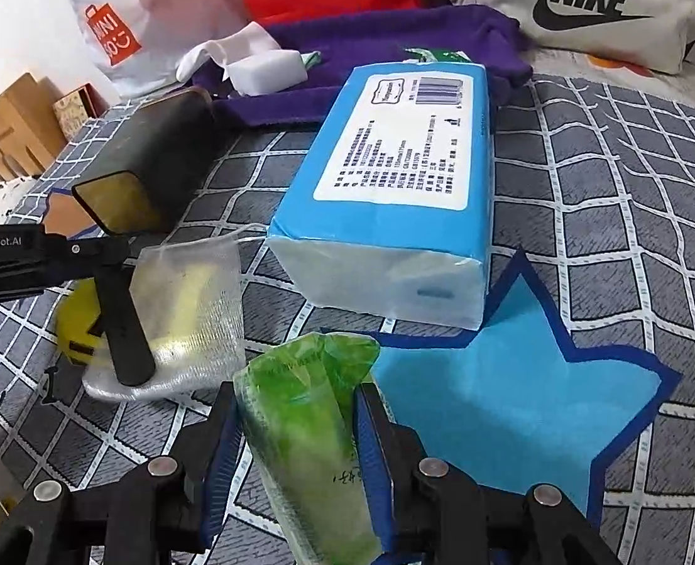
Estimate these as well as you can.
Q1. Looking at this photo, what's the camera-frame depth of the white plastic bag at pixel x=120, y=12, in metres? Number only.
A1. 0.346

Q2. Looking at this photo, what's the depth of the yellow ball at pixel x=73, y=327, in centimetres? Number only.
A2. 18.1

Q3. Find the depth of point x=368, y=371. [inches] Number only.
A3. 5.0

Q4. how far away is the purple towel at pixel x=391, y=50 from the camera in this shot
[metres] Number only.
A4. 0.363

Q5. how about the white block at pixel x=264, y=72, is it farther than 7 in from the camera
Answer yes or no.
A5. Yes.

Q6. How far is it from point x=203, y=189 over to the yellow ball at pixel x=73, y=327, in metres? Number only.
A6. 0.153

